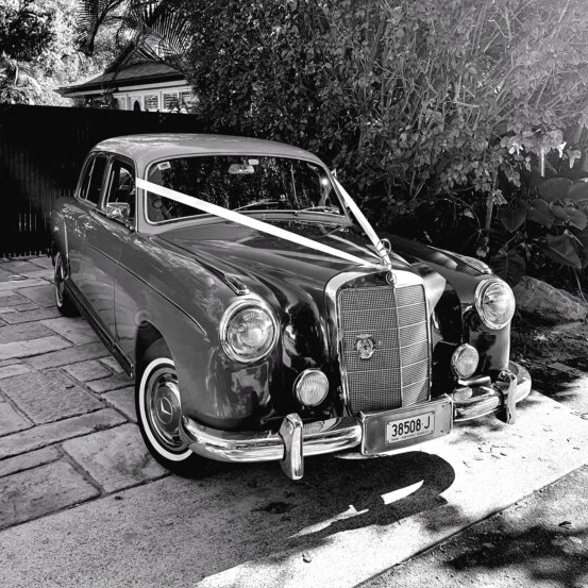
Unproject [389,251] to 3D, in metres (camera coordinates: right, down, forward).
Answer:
(0.56, -0.25, 3.86)

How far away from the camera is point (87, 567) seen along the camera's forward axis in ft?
9.41

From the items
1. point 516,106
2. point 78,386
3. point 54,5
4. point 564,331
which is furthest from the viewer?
point 54,5

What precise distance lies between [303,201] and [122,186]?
1266mm

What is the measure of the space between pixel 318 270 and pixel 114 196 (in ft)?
6.61

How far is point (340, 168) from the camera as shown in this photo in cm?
695

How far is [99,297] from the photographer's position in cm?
465

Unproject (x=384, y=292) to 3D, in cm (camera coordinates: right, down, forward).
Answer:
(46, -1, 337)

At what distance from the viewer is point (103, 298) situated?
4524mm

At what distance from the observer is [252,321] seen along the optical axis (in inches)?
121

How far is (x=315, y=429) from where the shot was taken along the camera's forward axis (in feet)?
10.1

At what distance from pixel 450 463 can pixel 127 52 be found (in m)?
13.8

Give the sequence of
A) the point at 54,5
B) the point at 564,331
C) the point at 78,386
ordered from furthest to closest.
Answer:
the point at 54,5
the point at 564,331
the point at 78,386

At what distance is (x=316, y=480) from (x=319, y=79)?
14.5ft

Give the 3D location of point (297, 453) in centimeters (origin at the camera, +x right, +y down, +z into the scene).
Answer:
(1, 71, 297)

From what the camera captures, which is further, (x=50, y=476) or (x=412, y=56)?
(x=412, y=56)

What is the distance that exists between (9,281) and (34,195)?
6.23ft

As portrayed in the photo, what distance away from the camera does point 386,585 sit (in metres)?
2.86

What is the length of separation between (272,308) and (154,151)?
1760 millimetres

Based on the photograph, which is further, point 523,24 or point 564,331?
point 564,331

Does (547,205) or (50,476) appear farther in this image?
(547,205)

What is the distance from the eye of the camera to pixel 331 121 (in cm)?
699

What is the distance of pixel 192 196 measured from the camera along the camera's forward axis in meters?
4.23
